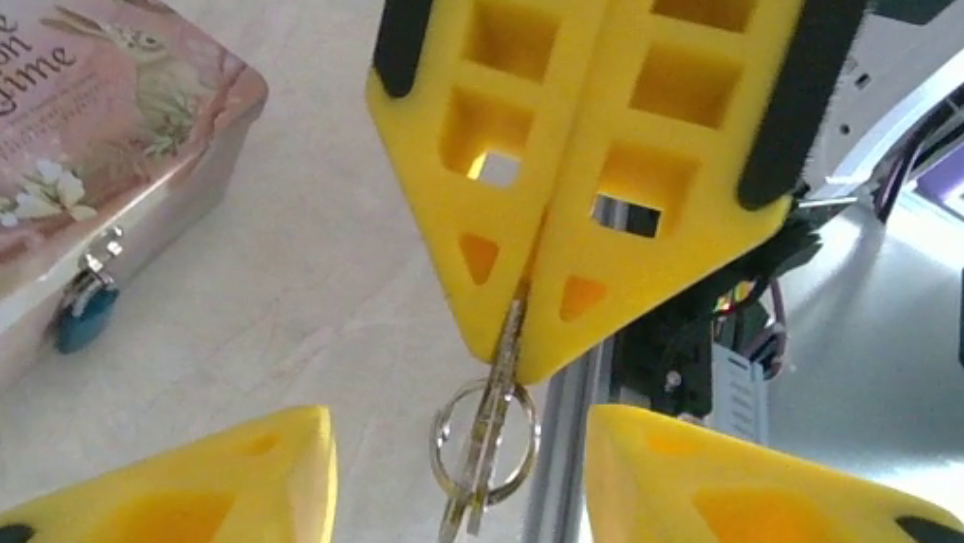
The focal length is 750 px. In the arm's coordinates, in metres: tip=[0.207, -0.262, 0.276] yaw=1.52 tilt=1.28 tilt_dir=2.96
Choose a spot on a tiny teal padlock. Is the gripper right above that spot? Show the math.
Tiny teal padlock: pixel (86, 310)
Spot straight below the gripper: (460, 445)
Offset right in the picture ~ -0.070 m
Offset up in the picture ~ 0.134 m
Picture right, in the arm's axes = (cos(yaw), sin(yaw)) = (cos(1.52), sin(1.52)) = (0.051, 0.999)
Picture up, in the arm's axes = (-sin(yaw), cos(yaw)) = (-0.999, 0.051)
Move = offset right * picture right + offset up * picture up = -0.070 * (0.051, 0.999) + 0.134 * (-0.999, 0.051) = (-0.137, -0.063) m
New position = tip + move = (0.207, -0.262) + (-0.137, -0.063) = (0.070, -0.325) m
Length of the move = sqrt((-0.137)**2 + (-0.063)**2) = 0.151 m
Lined up (within 0.02 m)? 0.151 >= 0.02, so no
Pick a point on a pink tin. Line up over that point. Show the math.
Pink tin: pixel (29, 124)
Spot straight below the gripper: (460, 445)
Offset right in the picture ~ -0.112 m
Offset up in the picture ~ 0.182 m
Picture right, in the arm's axes = (cos(yaw), sin(yaw)) = (cos(1.52), sin(1.52)) = (0.051, 0.999)
Picture up, in the arm's axes = (-sin(yaw), cos(yaw)) = (-0.999, 0.051)
Move = offset right * picture right + offset up * picture up = -0.112 * (0.051, 0.999) + 0.182 * (-0.999, 0.051) = (-0.188, -0.103) m
New position = tip + move = (0.207, -0.262) + (-0.188, -0.103) = (0.019, -0.365) m
Length of the move = sqrt((-0.188)**2 + (-0.103)**2) = 0.214 m
Lined up already (within 0.02 m)? 0.214 >= 0.02, so no
